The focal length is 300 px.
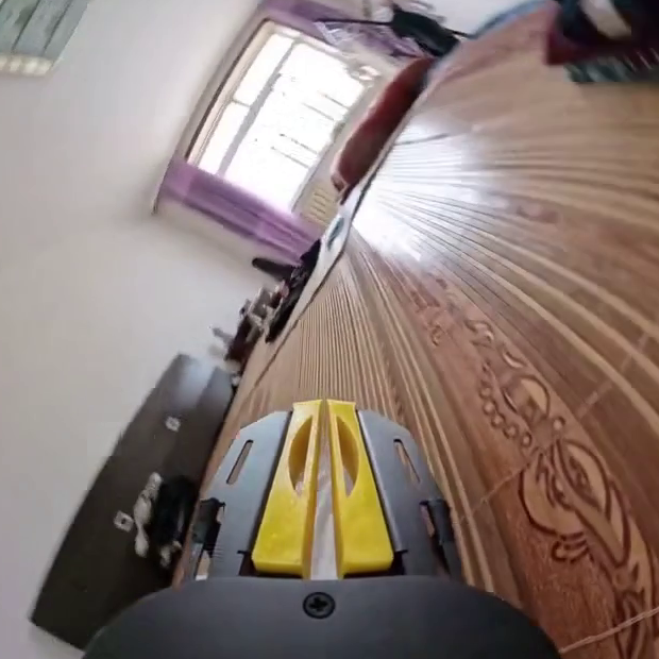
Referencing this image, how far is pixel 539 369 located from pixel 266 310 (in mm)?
2643

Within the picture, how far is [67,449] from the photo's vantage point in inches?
48.90

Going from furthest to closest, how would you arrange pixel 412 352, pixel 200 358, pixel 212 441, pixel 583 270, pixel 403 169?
pixel 200 358
pixel 212 441
pixel 403 169
pixel 412 352
pixel 583 270

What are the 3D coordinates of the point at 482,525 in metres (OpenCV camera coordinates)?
(0.077, 0.094, 0.117)

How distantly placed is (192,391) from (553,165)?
228.4 centimetres

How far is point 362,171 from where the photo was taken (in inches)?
43.99

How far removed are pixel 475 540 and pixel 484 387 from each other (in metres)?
0.086

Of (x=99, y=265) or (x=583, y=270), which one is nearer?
(x=583, y=270)

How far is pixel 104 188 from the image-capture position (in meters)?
2.566

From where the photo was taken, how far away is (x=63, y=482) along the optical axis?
1092 mm

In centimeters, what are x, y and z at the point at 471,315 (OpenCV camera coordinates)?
(10.1, -1.2, 20.1)

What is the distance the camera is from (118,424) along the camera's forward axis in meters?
1.568

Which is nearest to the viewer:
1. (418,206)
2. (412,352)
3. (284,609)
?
(284,609)

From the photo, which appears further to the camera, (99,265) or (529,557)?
(99,265)

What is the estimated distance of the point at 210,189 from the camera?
3670mm

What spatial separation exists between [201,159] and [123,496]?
14.065 ft

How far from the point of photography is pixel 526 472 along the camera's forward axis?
10.9 centimetres

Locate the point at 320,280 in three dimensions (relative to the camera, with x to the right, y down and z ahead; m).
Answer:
(-0.029, -0.160, 0.966)

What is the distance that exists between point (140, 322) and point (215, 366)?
2.614 feet

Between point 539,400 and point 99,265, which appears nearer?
point 539,400

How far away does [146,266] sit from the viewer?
292.1 centimetres

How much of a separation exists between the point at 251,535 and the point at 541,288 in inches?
6.97

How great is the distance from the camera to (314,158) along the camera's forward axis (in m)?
3.791
